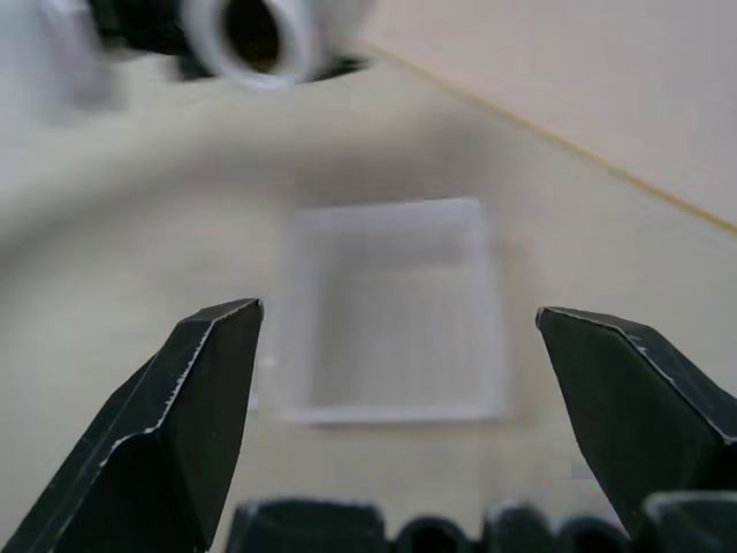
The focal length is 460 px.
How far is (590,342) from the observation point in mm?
84

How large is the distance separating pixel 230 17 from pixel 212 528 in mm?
176

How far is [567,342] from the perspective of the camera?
93 mm

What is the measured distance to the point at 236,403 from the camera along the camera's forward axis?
0.084 metres

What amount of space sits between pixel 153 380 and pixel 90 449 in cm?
1.1

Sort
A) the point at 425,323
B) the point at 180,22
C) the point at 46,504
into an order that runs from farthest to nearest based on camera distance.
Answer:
the point at 425,323, the point at 180,22, the point at 46,504

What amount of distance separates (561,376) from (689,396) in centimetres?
3.3

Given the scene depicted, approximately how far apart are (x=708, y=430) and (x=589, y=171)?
0.936 ft

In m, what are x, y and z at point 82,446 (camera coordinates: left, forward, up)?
(0.035, 0.058, -0.022)

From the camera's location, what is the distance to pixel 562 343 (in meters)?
0.095

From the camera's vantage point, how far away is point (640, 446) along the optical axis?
70mm

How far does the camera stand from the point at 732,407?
61 millimetres

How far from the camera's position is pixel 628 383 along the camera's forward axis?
73mm

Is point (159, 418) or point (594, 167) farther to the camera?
point (594, 167)

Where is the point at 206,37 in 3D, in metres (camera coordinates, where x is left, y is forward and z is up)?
(0.059, 0.175, 0.092)

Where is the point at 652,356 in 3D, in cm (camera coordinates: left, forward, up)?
(-4.5, 6.9, -1.3)

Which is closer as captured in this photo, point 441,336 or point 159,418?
point 159,418

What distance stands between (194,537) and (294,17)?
16.7cm

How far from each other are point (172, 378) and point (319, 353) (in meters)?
0.191

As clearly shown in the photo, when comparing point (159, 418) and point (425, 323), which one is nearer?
point (159, 418)

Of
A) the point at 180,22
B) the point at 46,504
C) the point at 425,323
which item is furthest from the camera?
the point at 425,323

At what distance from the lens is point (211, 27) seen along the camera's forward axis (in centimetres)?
17.4

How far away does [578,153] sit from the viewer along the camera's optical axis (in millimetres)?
318
